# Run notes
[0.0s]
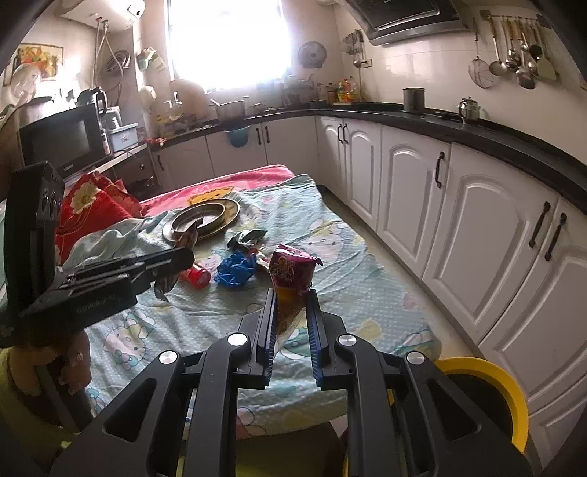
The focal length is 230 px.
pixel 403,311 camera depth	256 millimetres
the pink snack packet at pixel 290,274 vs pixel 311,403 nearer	the pink snack packet at pixel 290,274
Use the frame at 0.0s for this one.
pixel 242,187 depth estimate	681 millimetres
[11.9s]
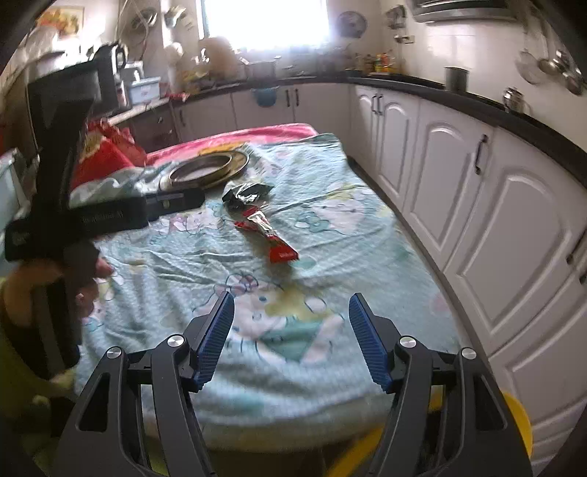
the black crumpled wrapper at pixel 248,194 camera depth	327 millimetres
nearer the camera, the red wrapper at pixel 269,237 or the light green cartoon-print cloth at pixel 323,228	the red wrapper
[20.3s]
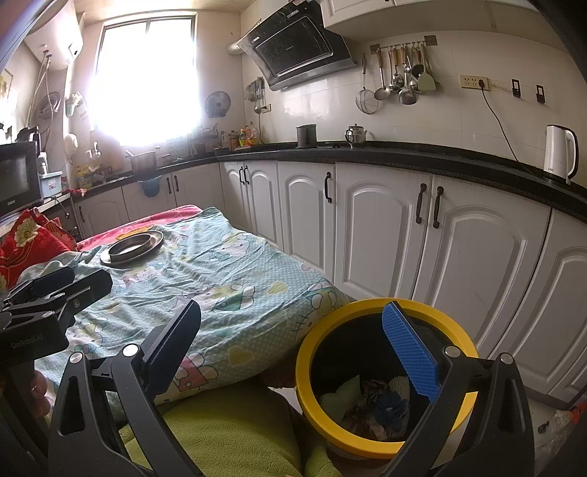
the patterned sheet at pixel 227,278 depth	372 millimetres
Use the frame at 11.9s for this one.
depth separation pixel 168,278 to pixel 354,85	984 millimetres
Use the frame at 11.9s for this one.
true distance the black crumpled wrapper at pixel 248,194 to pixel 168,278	167 millimetres
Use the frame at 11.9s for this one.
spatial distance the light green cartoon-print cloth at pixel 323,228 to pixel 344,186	102 millimetres
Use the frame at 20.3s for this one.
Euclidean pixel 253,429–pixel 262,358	94 millimetres
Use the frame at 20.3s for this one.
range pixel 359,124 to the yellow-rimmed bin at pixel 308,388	1418 millimetres
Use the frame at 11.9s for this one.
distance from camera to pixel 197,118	1319 millimetres
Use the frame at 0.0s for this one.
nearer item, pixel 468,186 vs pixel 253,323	pixel 253,323
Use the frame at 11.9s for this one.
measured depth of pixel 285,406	129 millimetres
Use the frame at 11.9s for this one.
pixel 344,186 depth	338 millimetres
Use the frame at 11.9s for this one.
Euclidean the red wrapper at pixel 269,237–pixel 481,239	666 millimetres
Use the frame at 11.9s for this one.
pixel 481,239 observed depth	513 millimetres
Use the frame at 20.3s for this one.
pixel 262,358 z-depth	253 millimetres
